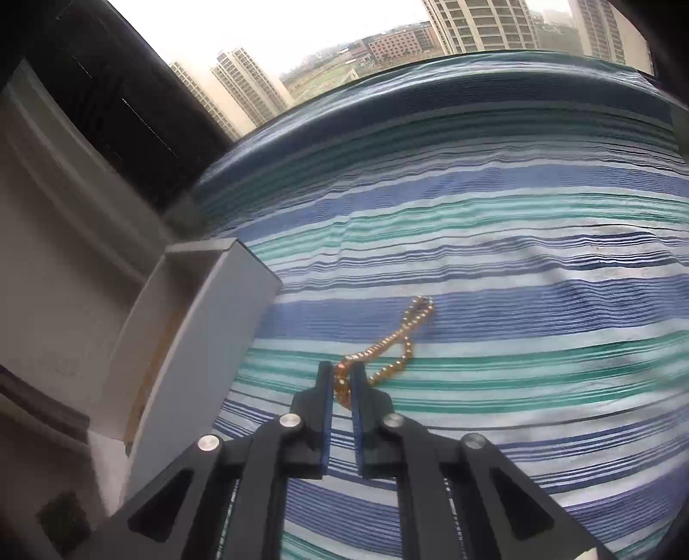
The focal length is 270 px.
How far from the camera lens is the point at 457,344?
0.227m

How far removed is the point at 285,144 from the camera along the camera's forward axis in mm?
493

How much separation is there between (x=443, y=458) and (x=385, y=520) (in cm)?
18.0

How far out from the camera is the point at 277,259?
430mm

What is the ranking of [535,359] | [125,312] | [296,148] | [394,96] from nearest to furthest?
1. [535,359]
2. [394,96]
3. [296,148]
4. [125,312]

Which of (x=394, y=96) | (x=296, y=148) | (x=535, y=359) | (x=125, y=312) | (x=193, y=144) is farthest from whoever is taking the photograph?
(x=125, y=312)

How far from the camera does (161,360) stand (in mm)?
449

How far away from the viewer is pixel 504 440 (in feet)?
0.526

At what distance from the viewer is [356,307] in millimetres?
304

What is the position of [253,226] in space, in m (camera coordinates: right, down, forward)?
(-0.191, -0.154, 0.544)

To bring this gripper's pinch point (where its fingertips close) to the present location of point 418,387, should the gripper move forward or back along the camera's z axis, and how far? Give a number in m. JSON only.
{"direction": "forward", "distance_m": 0.094}

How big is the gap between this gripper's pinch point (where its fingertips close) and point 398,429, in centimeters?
6.0

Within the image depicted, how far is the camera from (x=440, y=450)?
0.210 ft

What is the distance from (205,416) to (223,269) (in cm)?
19.4

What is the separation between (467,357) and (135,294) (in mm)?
1172

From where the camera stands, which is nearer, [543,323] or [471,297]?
[543,323]

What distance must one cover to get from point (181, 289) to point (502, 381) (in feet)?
1.989

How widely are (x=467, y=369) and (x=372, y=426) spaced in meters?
0.170

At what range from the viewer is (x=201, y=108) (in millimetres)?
525

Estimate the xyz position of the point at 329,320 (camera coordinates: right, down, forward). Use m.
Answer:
(-0.013, 0.028, 0.311)

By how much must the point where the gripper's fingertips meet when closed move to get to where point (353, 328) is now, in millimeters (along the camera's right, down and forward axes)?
(13, -3, 160)

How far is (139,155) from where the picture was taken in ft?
2.171

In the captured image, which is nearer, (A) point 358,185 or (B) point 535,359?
(B) point 535,359

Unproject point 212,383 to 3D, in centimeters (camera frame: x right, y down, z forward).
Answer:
(-16.6, 11.1, 30.0)

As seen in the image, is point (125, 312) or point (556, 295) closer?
point (556, 295)

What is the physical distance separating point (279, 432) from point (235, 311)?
0.912 ft

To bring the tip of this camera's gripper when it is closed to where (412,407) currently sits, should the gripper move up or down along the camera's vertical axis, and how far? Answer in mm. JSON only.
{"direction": "down", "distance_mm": 62}
